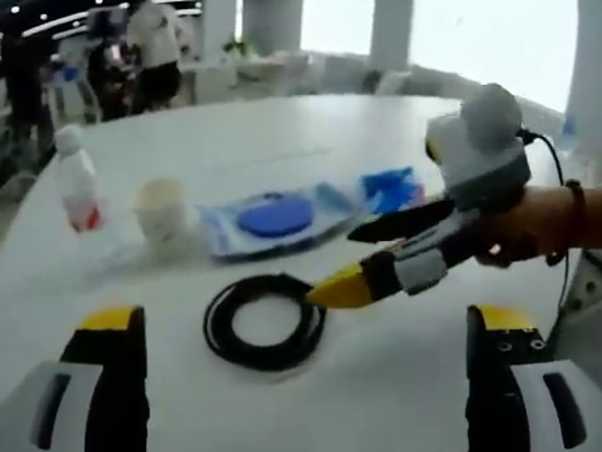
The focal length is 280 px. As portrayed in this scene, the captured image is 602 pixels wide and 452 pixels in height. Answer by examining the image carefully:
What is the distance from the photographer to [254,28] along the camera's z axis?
5030 mm

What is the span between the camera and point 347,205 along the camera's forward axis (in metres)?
0.39

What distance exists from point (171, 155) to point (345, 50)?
3.62 meters

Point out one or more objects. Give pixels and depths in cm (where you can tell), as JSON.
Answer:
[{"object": "white table", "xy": [269, 434]}, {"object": "blue bag", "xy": [394, 190], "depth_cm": 44.6}, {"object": "coiled black cable", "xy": [262, 324]}, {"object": "plastic bottle", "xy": [78, 184], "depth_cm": 21.6}, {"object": "pale cup", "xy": [164, 212], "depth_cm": 27.2}, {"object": "blue disc", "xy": [274, 220], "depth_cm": 37.2}]

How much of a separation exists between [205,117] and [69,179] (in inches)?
27.17

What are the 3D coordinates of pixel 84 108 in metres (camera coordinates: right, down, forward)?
(-2.091, -1.033, 1.860)

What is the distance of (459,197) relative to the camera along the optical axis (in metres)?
0.16

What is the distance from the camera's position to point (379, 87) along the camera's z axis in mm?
1320

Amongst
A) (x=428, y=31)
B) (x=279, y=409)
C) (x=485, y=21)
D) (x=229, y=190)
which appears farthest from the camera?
(x=428, y=31)

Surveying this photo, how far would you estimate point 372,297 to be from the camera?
6.75 inches

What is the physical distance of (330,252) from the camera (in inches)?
13.59

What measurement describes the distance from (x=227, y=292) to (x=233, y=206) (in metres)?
0.17

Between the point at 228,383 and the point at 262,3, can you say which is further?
the point at 262,3

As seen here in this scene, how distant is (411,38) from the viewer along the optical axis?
2254mm

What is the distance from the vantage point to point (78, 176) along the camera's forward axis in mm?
215

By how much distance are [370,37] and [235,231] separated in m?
3.39

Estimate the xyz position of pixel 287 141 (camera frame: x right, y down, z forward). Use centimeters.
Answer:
(-3.4, -20.7, 65.9)

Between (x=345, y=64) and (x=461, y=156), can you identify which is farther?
(x=345, y=64)
